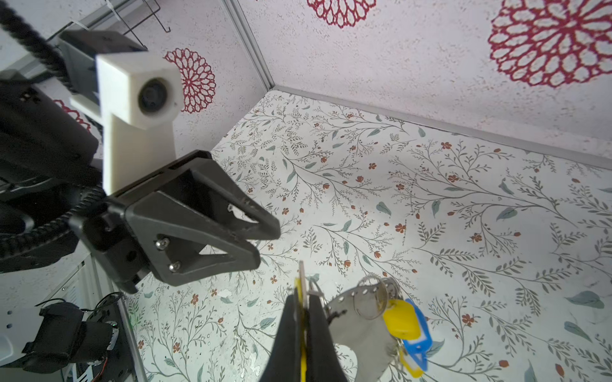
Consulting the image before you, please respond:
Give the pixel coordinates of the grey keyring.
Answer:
(361, 327)

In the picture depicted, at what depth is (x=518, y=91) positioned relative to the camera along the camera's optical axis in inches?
14.44

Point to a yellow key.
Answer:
[302, 350]

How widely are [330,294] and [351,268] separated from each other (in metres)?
0.05

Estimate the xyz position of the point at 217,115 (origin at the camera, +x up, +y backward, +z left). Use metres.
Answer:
(0.233, -0.758, 0.307)

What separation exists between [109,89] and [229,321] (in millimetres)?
400

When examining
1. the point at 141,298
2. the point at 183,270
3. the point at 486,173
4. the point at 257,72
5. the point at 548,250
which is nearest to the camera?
the point at 183,270

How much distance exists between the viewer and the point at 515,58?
0.34 m

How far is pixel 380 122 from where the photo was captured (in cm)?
52.3

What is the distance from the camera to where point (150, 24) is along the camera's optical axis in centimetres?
54.7

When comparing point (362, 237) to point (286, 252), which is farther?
point (286, 252)

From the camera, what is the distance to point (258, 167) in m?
0.59

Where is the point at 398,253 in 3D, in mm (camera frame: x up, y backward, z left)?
(-106, -357, -157)

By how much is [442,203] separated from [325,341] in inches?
15.29

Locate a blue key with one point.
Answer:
(418, 337)

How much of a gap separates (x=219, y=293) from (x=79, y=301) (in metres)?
0.43

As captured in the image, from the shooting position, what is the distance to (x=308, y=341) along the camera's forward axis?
0.07 meters

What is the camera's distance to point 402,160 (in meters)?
0.45

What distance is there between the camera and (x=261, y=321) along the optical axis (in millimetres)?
372

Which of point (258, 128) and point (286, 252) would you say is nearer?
point (286, 252)
